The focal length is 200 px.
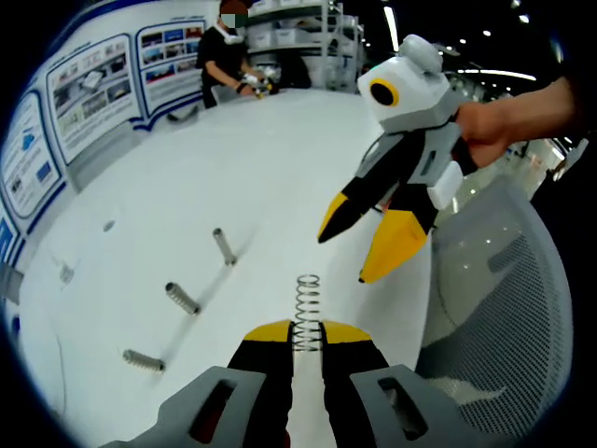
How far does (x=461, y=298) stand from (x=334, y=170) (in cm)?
32.5

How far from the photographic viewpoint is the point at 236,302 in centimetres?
20.4

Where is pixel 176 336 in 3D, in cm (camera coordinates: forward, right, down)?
(16.8, -14.3, 12.3)

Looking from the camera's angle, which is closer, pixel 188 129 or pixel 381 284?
pixel 381 284

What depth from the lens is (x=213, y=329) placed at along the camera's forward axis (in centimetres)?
18.1

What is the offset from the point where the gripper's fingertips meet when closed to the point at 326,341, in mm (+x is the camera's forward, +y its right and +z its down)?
(-31, 8, -4)

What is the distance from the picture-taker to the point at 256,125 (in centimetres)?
61.5

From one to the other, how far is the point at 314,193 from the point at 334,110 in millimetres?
650

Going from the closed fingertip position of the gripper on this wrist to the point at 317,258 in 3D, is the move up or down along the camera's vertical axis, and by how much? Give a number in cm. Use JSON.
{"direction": "up", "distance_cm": 2.1}

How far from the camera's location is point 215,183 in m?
0.366

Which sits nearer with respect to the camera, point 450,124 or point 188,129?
point 450,124

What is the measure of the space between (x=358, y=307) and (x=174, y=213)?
334 millimetres

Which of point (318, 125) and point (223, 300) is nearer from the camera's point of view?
point (223, 300)

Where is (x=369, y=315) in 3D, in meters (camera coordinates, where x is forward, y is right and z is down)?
(0.193, 0.074, 0.095)

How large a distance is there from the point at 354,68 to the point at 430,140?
10.780 ft

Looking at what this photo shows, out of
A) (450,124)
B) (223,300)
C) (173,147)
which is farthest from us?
(173,147)

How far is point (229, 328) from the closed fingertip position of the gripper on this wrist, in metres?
0.116

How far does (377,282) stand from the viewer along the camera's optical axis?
221 millimetres

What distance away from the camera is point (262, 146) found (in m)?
0.481

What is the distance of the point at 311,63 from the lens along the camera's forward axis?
1.656m

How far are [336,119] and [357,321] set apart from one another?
708 mm

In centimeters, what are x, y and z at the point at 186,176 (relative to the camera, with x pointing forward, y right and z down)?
(39.3, -26.8, -12.0)

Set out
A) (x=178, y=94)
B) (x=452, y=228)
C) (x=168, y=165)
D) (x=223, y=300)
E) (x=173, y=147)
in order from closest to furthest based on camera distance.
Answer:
1. (x=223, y=300)
2. (x=452, y=228)
3. (x=168, y=165)
4. (x=173, y=147)
5. (x=178, y=94)

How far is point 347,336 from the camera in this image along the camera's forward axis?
0.086 meters

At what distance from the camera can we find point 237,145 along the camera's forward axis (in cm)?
49.5

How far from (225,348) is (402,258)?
186mm

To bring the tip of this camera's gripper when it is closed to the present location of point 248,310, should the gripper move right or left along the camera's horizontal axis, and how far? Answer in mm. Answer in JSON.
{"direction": "left", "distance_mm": 62}
